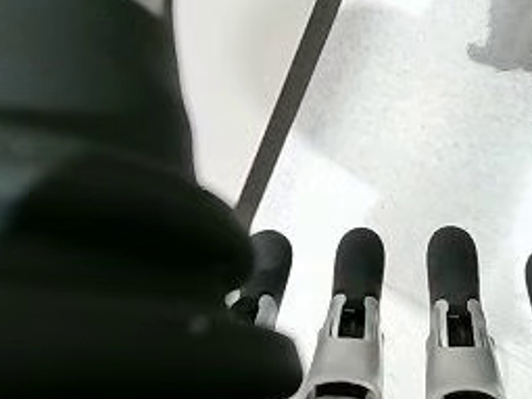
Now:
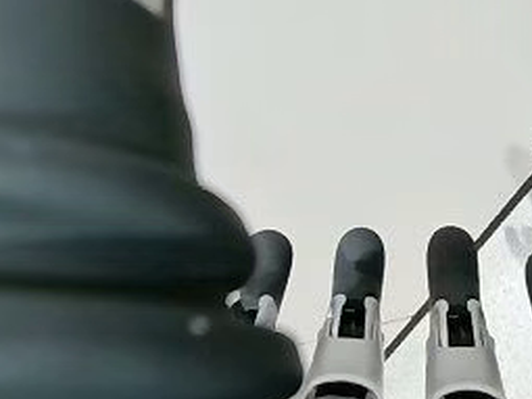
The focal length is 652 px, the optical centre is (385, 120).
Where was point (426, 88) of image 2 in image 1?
hidden
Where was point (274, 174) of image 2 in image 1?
out of view
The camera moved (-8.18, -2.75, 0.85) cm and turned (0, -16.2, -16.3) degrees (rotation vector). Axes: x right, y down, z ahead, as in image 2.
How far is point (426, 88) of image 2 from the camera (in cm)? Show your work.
Match in image 1: hidden, so can't triangulate
Depth by eye ≈ 40.9 cm
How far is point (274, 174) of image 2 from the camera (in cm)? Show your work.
Match in image 1: out of view, so can't triangulate
Depth by eye ≈ 36.7 cm
